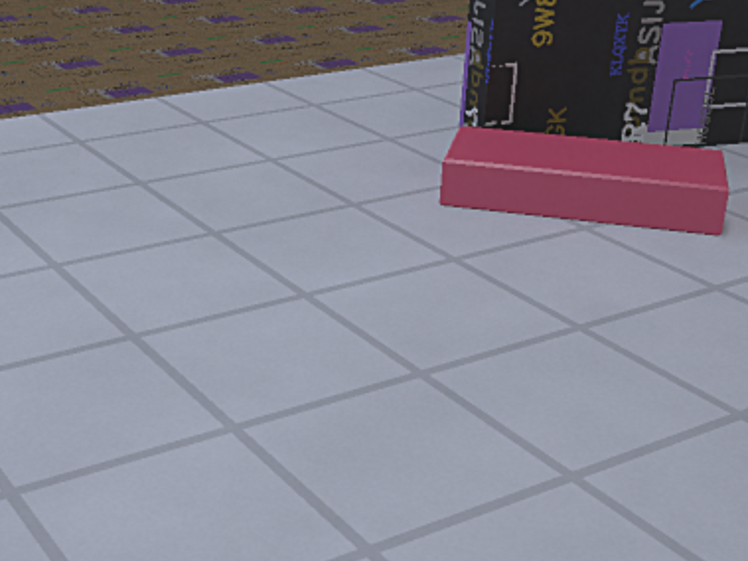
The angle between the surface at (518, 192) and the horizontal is 90 degrees.
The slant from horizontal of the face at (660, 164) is 0 degrees.
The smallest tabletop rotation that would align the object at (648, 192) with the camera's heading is 80 degrees.
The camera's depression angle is 24 degrees.
